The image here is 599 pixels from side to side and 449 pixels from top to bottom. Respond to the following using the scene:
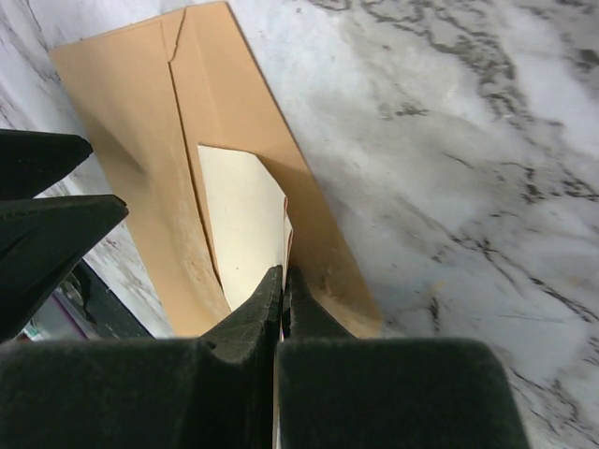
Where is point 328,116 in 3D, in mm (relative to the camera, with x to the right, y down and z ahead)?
(8, -32, 107)

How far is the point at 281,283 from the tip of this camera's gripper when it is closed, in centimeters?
2.6

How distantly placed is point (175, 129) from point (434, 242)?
0.110 meters

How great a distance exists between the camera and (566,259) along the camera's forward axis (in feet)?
0.287

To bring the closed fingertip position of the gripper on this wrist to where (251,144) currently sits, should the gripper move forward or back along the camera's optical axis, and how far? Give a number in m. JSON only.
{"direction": "back", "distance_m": 0.020}

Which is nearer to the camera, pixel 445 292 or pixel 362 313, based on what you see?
pixel 445 292

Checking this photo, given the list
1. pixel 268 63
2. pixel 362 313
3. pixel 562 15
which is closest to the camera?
pixel 562 15

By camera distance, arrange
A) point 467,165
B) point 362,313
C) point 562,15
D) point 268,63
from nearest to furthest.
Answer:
1. point 562,15
2. point 467,165
3. point 268,63
4. point 362,313

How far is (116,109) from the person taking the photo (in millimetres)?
170

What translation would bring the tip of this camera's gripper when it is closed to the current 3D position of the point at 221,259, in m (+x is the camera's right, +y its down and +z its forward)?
(-0.033, -0.004, 0.028)

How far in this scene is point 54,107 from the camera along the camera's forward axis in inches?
8.31

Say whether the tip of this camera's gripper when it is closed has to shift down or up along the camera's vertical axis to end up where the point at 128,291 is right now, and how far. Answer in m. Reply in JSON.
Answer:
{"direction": "down", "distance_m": 0.032}

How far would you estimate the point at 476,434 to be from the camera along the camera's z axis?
2.9 centimetres

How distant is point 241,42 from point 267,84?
0.047 ft

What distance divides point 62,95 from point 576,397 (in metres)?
0.260

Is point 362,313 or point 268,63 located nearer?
point 268,63

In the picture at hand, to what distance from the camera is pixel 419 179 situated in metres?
0.100

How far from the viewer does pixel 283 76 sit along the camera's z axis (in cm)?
11.0

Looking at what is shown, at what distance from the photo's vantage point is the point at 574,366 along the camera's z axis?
9.9 cm

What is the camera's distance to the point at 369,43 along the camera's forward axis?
0.090 meters

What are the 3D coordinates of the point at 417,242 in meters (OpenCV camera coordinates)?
(0.035, 0.005, 0.110)

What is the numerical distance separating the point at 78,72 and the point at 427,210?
176 mm

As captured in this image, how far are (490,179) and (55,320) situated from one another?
613 millimetres

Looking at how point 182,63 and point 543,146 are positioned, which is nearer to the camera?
point 543,146

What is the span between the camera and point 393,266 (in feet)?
0.393

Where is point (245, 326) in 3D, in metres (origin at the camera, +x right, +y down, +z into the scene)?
(-0.013, 0.023, 0.085)

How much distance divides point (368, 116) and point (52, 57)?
0.177 m
